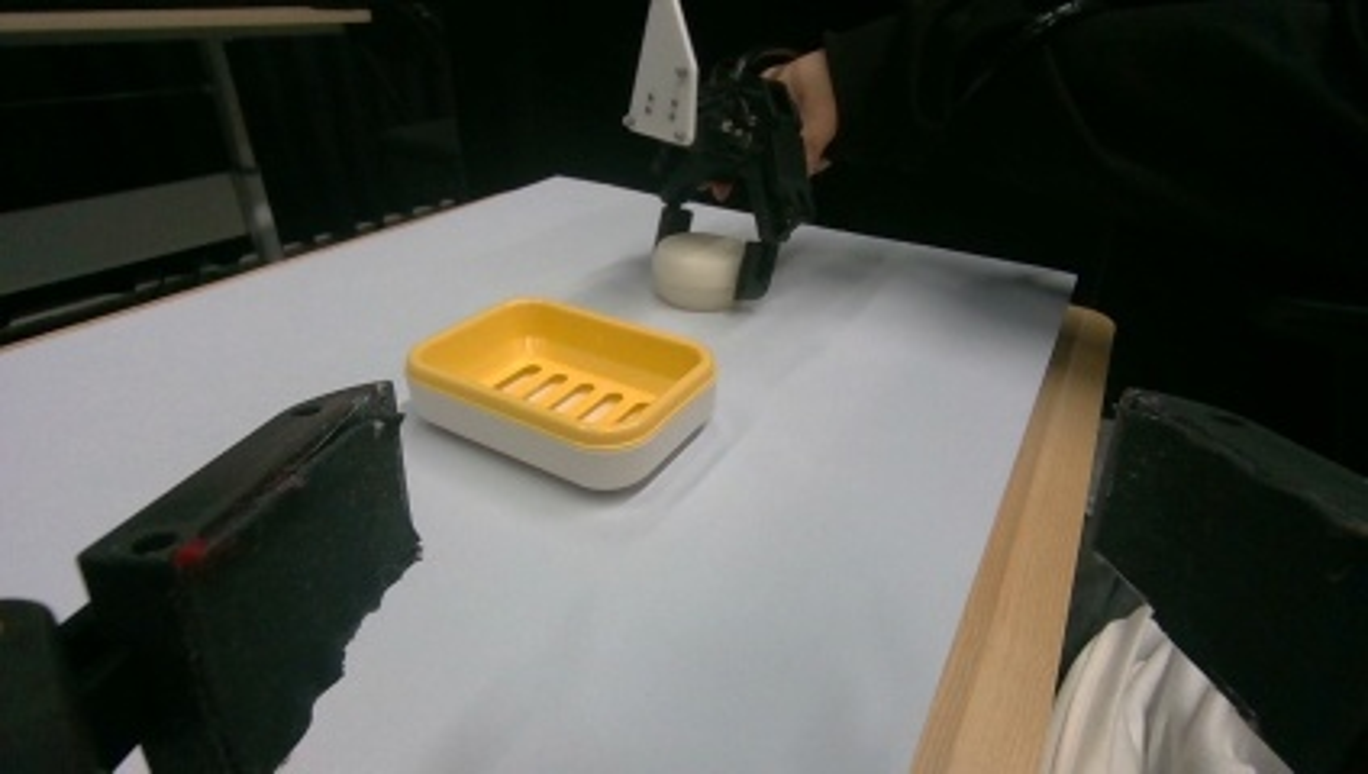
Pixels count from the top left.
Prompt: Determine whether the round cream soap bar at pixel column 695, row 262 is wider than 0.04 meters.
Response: Yes.

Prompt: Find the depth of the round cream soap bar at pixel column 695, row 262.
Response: 44.7 centimeters.

